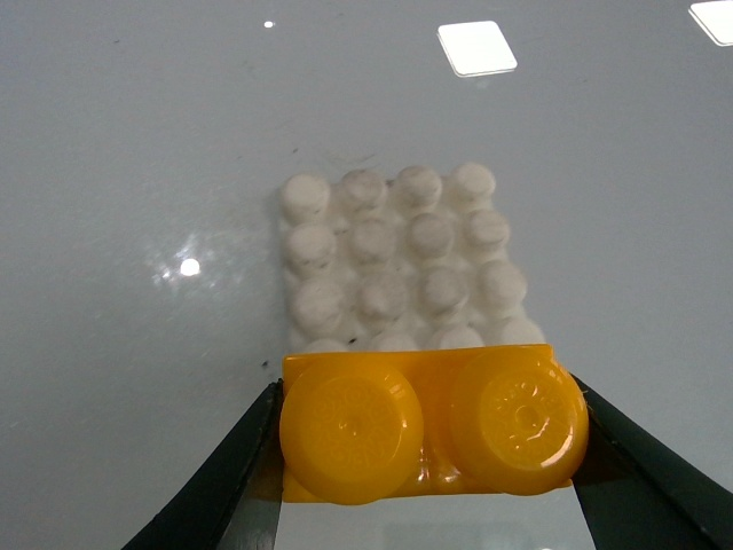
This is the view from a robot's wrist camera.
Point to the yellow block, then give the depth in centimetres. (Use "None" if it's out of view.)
(430, 430), 8.8 cm
